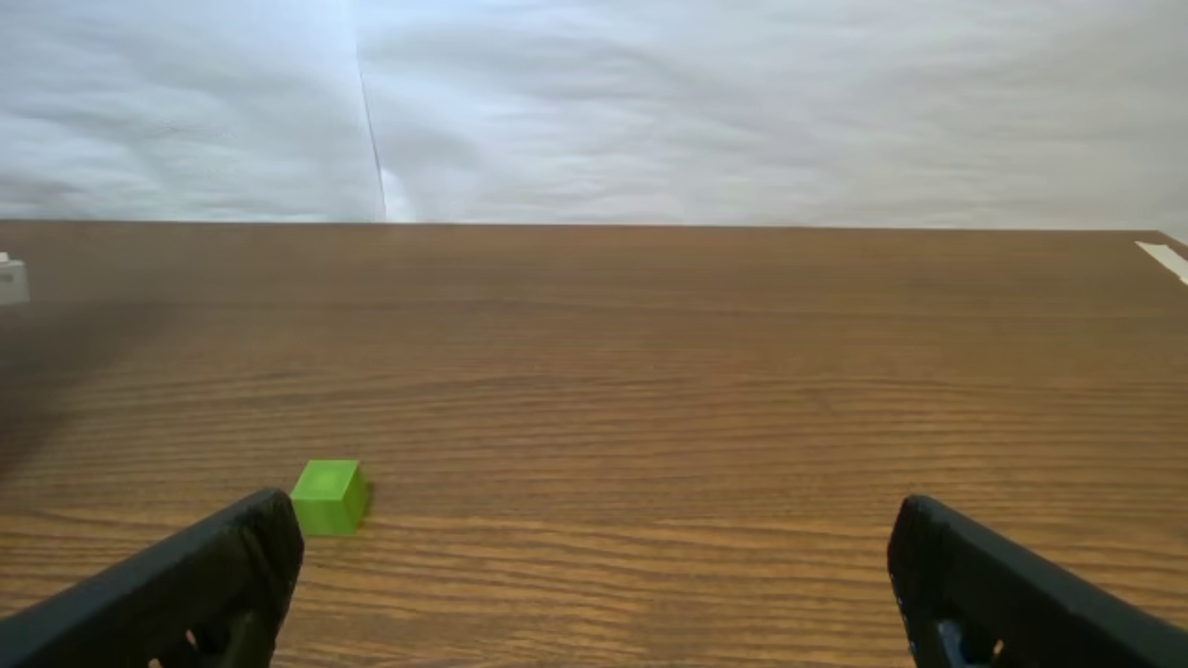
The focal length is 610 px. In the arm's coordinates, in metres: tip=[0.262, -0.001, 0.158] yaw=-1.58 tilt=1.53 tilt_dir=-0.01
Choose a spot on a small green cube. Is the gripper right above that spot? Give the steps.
Small green cube: pixel (327, 494)
Where the gripper would land: below the image
Gap right in the image ~ -0.129 m
Gap up in the image ~ 0.138 m
Image right, in the arm's axes = (cos(yaw), sin(yaw)) = (cos(-1.58), sin(-1.58)) = (-0.009, -1.000)
Image up, in the arm's axes = (-sin(yaw), cos(yaw)) = (1.000, -0.009)
Move = gap right * image right + gap up * image up = -0.129 * (-0.009, -1.000) + 0.138 * (1.000, -0.009) = (0.139, 0.128) m
Goal = tip + move = (0.262, -0.001) + (0.139, 0.128) = (0.401, 0.127) m
Distance to move = sqrt(0.139**2 + 0.128**2) = 0.189 m
Lined up (within 0.02 m)? 0.189 >= 0.02, so no
